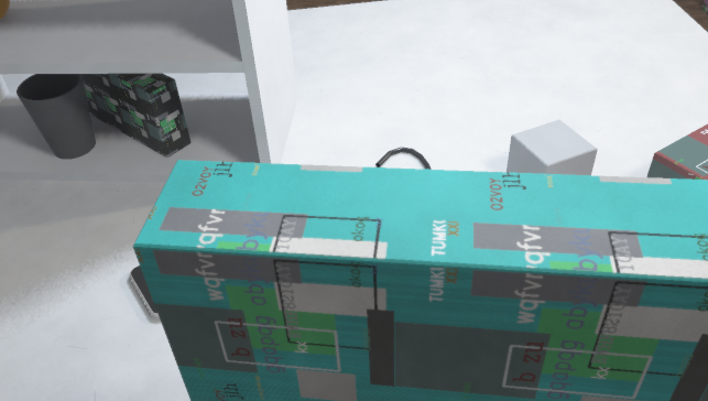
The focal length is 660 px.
**Question:** Distance of the spot at column 151, row 168 from the lens?
**Answer:** roughly 0.74 m

**Question:** Distance of the cup @ column 60, row 112 from the lens?
**Answer:** roughly 0.72 m

**Question:** Distance of the box @ column 140, row 108 from the lens?
**Answer:** roughly 0.73 m

**Question:** Distance of the spot at column 57, row 13 from the lens?
**Answer:** roughly 0.74 m

**Question:** Distance of the spot at column 269, row 147 from the lens?
**Answer:** roughly 0.70 m

**Question:** Distance of the spot at column 107, row 251 from the lens?
**Answer:** roughly 0.66 m

